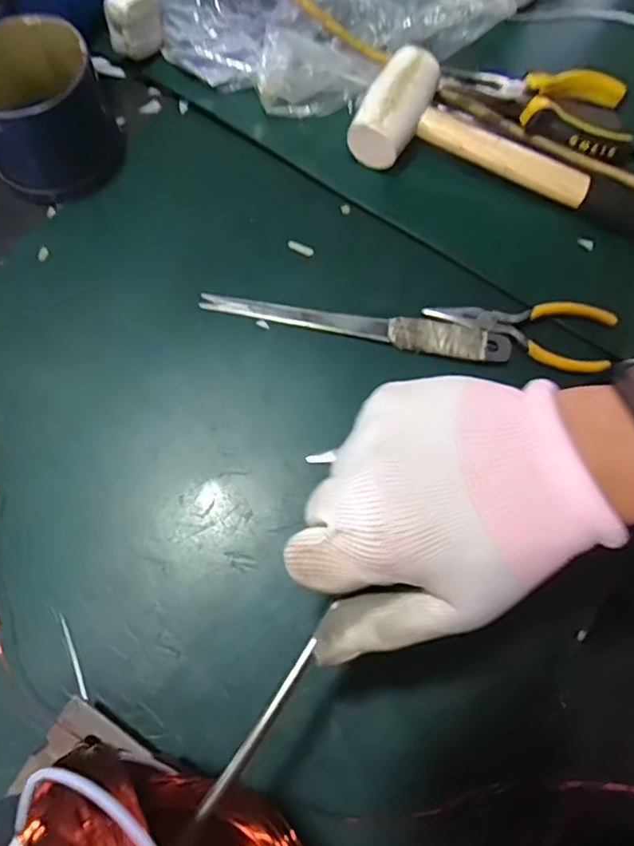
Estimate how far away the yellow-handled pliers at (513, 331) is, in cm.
38.1
